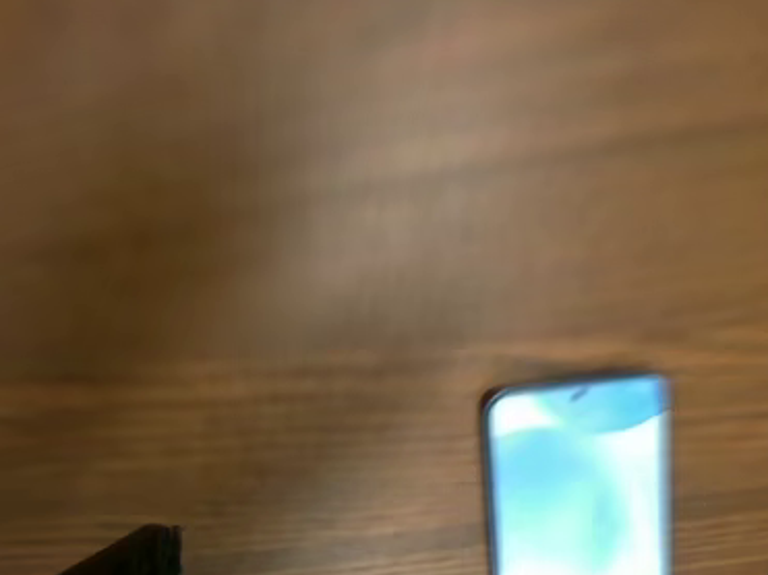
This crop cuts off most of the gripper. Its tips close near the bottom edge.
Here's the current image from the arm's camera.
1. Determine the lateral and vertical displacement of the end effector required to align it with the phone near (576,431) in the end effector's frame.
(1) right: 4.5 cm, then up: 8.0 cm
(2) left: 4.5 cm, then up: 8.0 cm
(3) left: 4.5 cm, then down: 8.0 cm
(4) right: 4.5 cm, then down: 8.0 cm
(4) right: 4.5 cm, then down: 8.0 cm
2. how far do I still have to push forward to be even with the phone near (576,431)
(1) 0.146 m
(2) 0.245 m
(1) 0.146 m
